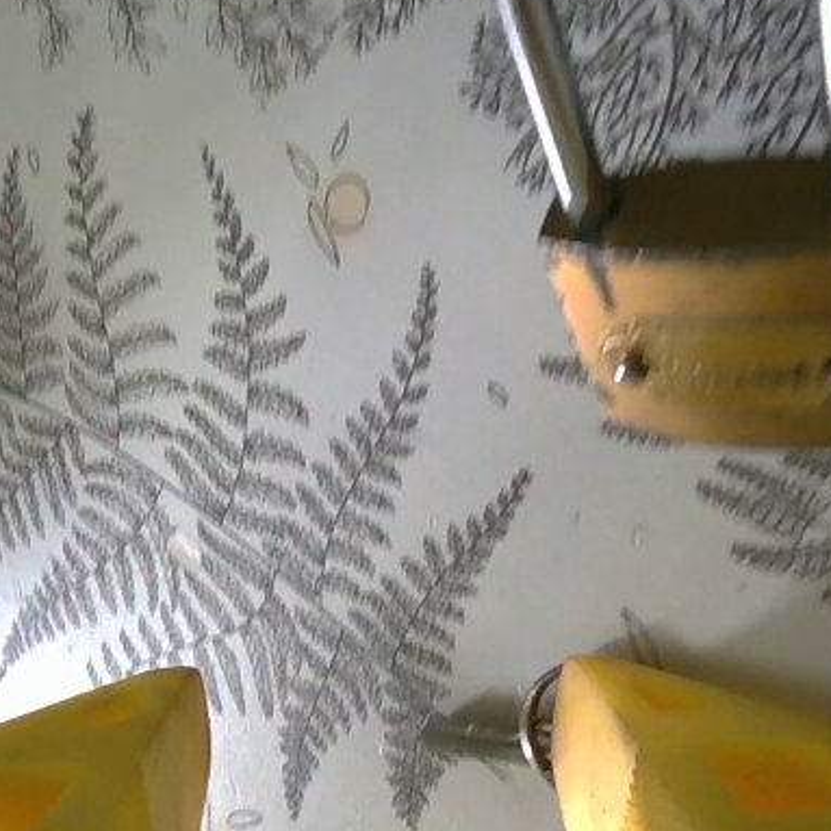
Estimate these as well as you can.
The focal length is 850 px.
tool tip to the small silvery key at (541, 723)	2.0 cm
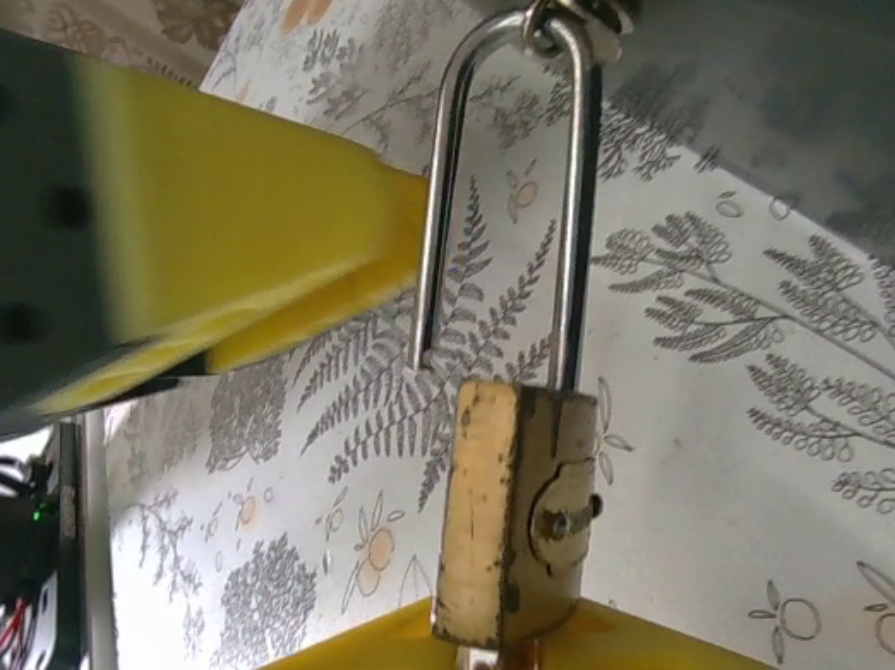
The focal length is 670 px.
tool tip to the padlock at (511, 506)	3.3 cm
